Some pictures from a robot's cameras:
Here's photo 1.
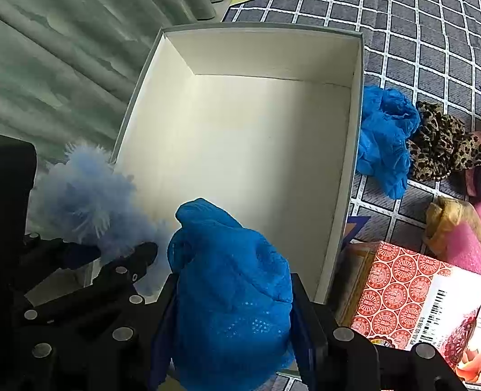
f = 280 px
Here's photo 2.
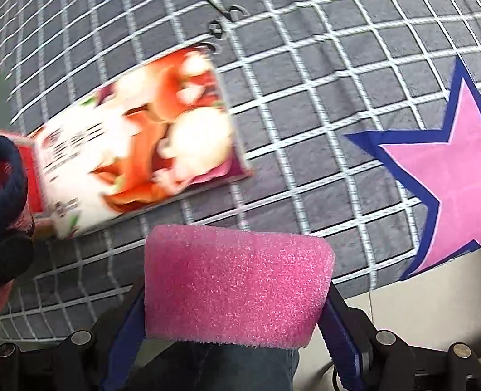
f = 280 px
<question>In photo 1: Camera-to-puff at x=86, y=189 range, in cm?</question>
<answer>About 14.6 centimeters</answer>
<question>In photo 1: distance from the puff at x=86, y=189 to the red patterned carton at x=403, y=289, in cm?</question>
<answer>About 18.1 centimeters</answer>
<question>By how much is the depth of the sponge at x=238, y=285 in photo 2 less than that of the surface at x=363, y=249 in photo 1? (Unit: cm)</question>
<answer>6.5 centimeters</answer>
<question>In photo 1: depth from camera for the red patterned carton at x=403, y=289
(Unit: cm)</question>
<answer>About 11.7 centimeters</answer>
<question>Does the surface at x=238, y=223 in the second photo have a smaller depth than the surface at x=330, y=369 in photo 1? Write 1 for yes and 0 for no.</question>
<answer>0</answer>
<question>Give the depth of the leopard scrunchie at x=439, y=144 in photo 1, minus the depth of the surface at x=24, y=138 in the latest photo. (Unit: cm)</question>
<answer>4.7 centimeters</answer>
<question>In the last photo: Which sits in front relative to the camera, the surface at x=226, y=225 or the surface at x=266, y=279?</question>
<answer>The surface at x=266, y=279</answer>
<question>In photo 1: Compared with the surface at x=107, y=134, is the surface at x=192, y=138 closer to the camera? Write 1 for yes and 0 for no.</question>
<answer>1</answer>
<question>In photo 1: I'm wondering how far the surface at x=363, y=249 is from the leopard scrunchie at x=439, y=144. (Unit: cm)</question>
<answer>About 15.6 centimeters</answer>
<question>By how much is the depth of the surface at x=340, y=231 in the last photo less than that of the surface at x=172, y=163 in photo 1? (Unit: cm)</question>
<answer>12.1 centimeters</answer>
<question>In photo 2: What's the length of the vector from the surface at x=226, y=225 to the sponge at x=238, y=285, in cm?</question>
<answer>About 12.5 centimeters</answer>
